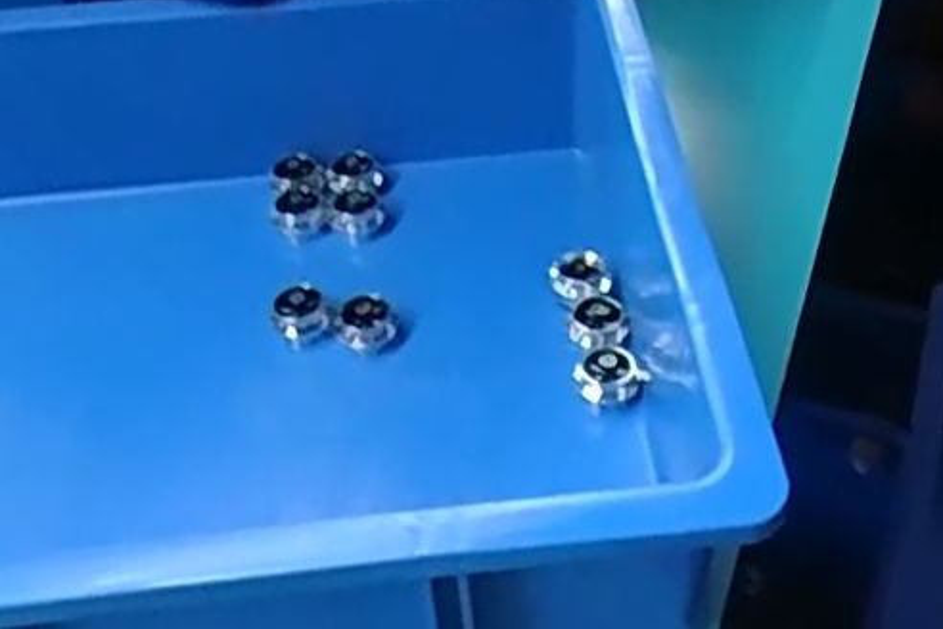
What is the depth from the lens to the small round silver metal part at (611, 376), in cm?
49.1
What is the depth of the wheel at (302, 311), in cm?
51.2
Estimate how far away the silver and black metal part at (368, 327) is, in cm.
50.9
